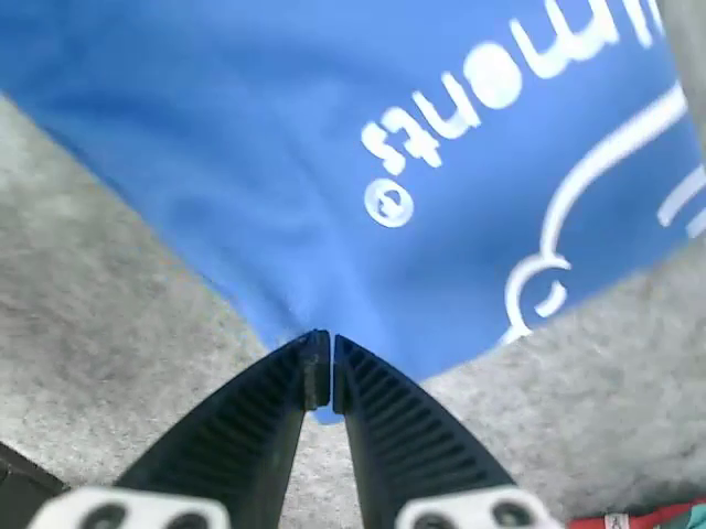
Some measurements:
Operator: Let me know the depth of the blue shirt at [276, 186].
A) 7 inches B) 4 inches C) 16 inches D) 10 inches
Robot: A) 7 inches
Operator: If I'm looking through this camera, how far away is the spot at pixel [586, 378]?
A) 16 inches B) 8 inches
Robot: B) 8 inches
Operator: Need depth of the spot at pixel [595, 29] from the camera.
A) 3 inches B) 6 inches C) 11 inches
Robot: B) 6 inches
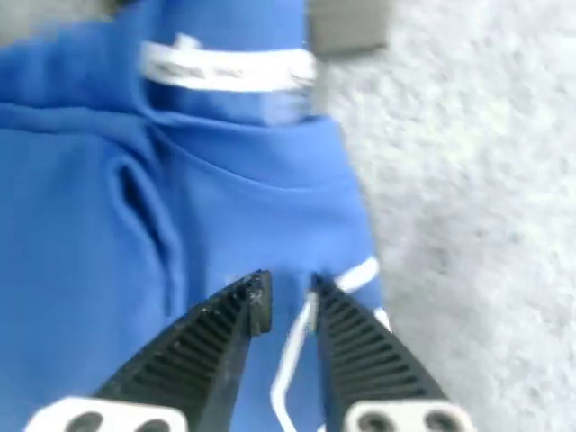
Operator: Let me know the depth of the spot at pixel [387, 357]. [inches]
Robot: 4 inches.
Operator: If I'm looking through this camera, how far away is the spot at pixel [355, 144]?
A) 6 inches B) 4 inches
Robot: A) 6 inches
Operator: Need depth of the spot at pixel [399, 85] from the camera.
A) 3 inches B) 14 inches C) 6 inches
Robot: C) 6 inches
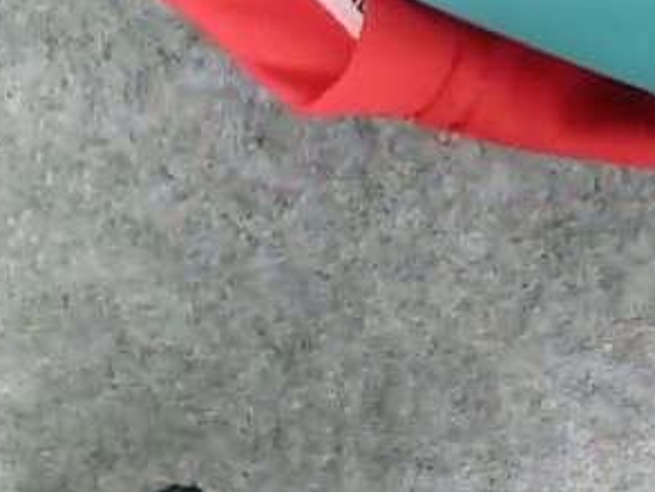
Operator: Let me know the depth of the red shirt at [387, 30].
A) 6 inches B) 4 inches C) 9 inches
Robot: A) 6 inches
Operator: If I'm looking through this camera, how far away is the spot at pixel [443, 280]?
A) 6 inches B) 8 inches C) 3 inches D) 4 inches
Robot: B) 8 inches
Operator: Need depth of the spot at pixel [546, 303] from the camera.
A) 1 inch B) 4 inches C) 2 inches D) 8 inches
Robot: D) 8 inches
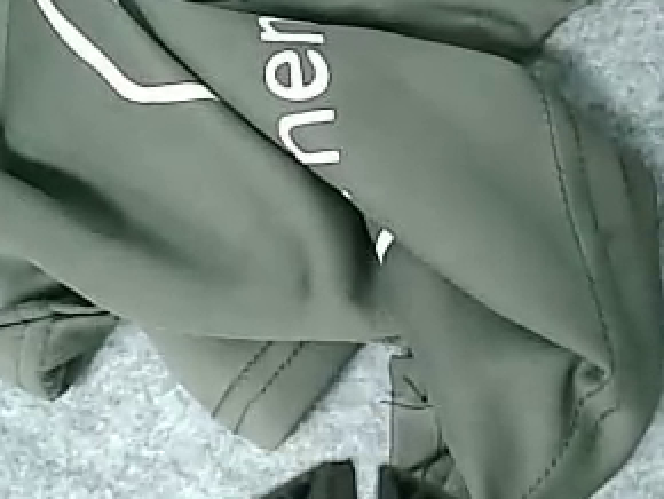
Operator: Let me know the depth of the spot at pixel [207, 138].
A) 22 inches B) 8 inches C) 4 inches D) 13 inches
Robot: B) 8 inches
Operator: If I'm looking through this camera, how far away is the spot at pixel [177, 81]?
A) 11 inches B) 8 inches C) 18 inches D) 5 inches
Robot: B) 8 inches
Operator: Need depth of the green shirt at [330, 131] from the camera.
A) 7 inches B) 13 inches
Robot: A) 7 inches
